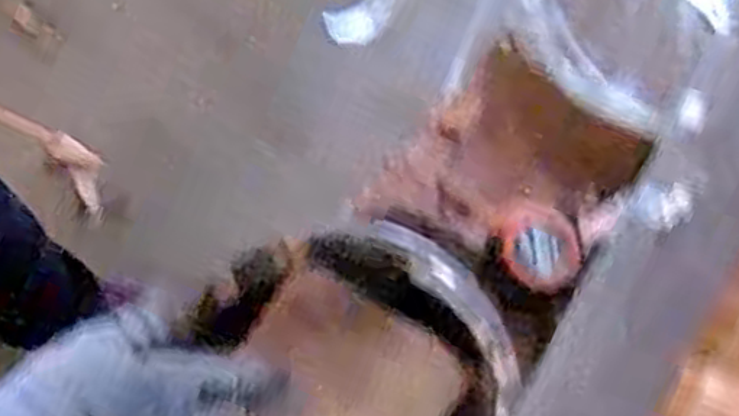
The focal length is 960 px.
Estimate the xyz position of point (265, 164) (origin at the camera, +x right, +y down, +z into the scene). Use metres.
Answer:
(-0.141, -0.058, 1.310)

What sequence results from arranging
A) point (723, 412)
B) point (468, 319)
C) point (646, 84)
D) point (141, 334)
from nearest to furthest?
point (723, 412) → point (141, 334) → point (468, 319) → point (646, 84)

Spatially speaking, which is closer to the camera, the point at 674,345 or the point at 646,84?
the point at 674,345

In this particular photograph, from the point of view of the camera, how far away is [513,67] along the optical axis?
64.7cm

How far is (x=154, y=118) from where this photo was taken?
1323 millimetres

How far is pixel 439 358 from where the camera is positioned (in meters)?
0.54

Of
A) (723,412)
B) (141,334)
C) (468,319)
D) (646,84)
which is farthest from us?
(646,84)

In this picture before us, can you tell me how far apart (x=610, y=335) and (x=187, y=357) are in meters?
0.20

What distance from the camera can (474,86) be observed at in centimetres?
65.4

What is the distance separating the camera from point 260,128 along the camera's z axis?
1.31 metres

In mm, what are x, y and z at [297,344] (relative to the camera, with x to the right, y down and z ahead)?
(-41, 78, 544)

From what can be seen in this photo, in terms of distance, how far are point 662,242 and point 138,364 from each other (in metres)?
0.25

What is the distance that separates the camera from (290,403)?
513mm

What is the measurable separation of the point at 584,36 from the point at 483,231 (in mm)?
143

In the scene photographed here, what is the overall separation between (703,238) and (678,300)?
0.099 ft

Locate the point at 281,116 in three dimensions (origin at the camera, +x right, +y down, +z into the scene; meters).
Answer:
(-0.118, -0.121, 1.298)

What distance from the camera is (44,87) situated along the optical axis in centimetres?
132.7

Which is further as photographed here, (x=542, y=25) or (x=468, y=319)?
(x=542, y=25)

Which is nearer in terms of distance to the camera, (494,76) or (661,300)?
(661,300)

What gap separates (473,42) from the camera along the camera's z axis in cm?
66.8

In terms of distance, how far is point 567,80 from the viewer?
0.63 meters

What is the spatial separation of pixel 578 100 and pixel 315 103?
2.276 ft

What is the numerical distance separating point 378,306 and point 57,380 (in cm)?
19.1
